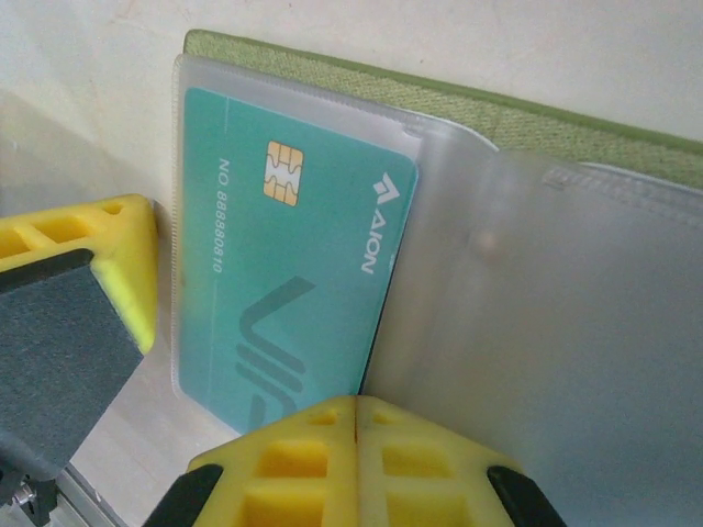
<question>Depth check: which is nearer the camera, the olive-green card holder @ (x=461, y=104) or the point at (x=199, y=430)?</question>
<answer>the olive-green card holder @ (x=461, y=104)</answer>
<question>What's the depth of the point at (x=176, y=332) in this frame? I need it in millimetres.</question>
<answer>approx. 118 mm</answer>
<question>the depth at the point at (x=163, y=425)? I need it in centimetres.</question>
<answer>approx. 16.0 cm</answer>
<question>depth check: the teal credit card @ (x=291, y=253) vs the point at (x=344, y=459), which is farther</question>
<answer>the teal credit card @ (x=291, y=253)</answer>
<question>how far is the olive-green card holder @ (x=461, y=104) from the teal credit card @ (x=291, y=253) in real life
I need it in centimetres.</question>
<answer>approx. 4.1 cm</answer>
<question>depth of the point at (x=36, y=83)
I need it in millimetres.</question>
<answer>approx. 138 mm</answer>
